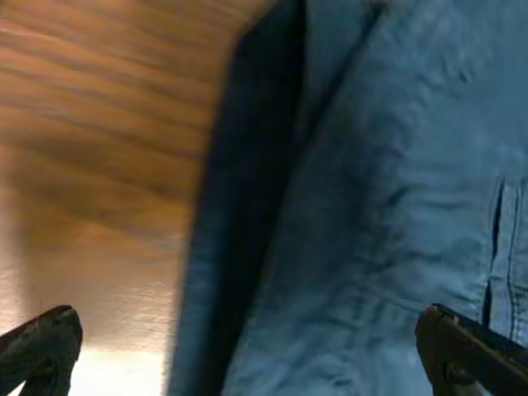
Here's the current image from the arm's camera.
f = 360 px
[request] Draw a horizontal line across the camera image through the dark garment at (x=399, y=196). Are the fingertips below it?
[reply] Yes.
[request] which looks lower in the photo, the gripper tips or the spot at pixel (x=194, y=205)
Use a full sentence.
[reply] In the photo, the gripper tips appear lower than the spot at pixel (x=194, y=205).
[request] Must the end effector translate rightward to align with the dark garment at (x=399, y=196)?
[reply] Yes
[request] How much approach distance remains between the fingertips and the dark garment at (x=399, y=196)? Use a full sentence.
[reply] The fingertips would draw level with the dark garment at (x=399, y=196) after a forward move of 9.0 centimeters.
